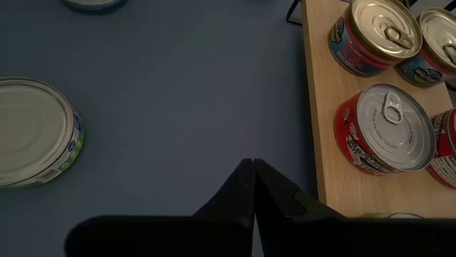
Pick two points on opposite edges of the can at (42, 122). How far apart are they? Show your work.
Physical size ≈ 8.1 cm
Endpoints: (42, 82), (42, 183)
Size in the image = 183 - 82 = 101 px
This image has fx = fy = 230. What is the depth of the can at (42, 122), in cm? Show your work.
Depth = focal length × physical size / size in the image = 230 × 8.1 / 101 = 18.4 cm
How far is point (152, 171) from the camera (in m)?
0.217
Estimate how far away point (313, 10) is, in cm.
28.2
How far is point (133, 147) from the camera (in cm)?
22.1
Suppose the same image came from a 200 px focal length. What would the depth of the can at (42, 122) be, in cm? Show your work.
Depth = focal length × physical size / size in the image = 200 × 8.1 / 101 = 16.0 cm
